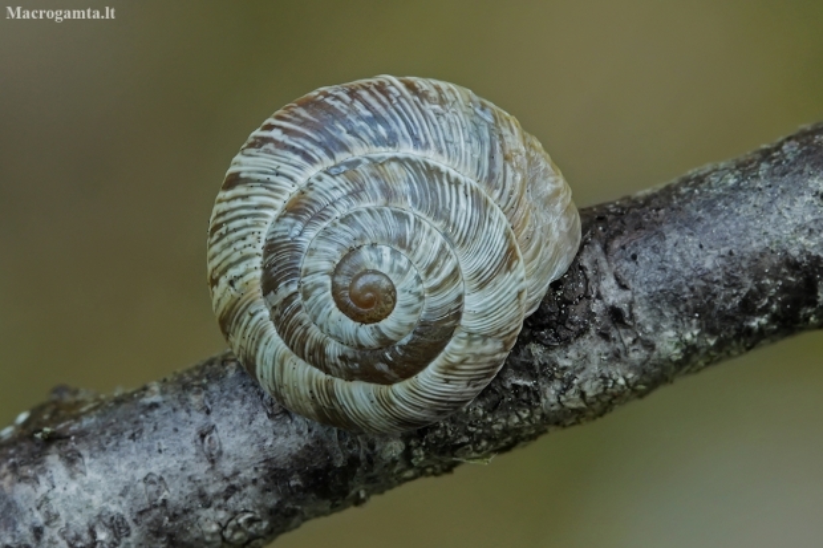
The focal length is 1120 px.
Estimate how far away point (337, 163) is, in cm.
3.2
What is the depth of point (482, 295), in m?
0.03
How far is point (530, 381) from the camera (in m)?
0.03
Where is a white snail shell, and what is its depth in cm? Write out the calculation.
Pixel: (384, 248)
Edges: (243, 362), (527, 134)
Size in the image = sqrt((527 - 243)^2 + (362 - 134)^2) = 364 px
Real size ≈ 1.0 cm
Distance = focal length * real size / size in the image = 1120 * 1.0 / 364 = 3.1 cm
